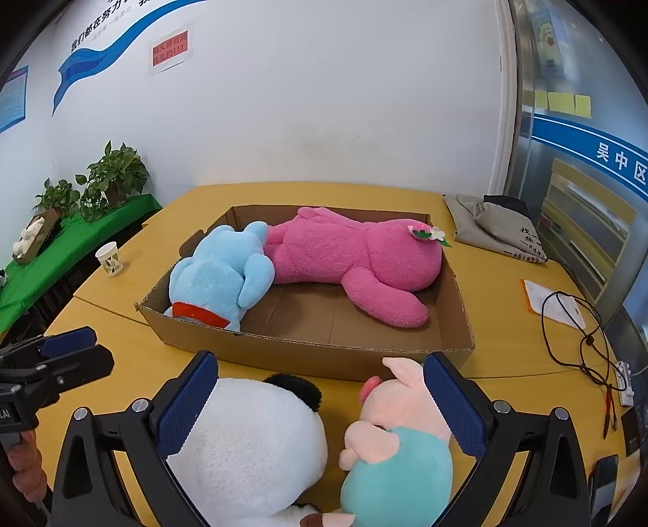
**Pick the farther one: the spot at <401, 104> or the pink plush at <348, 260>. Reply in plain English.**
Measured from the camera, the farther of the spot at <401, 104> and the pink plush at <348, 260> is the spot at <401, 104>.

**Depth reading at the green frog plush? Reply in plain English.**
I don't see the green frog plush anywhere in the frame.

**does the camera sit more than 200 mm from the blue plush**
yes

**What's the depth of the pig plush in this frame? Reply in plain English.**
The camera is separated from the pig plush by 163 mm.

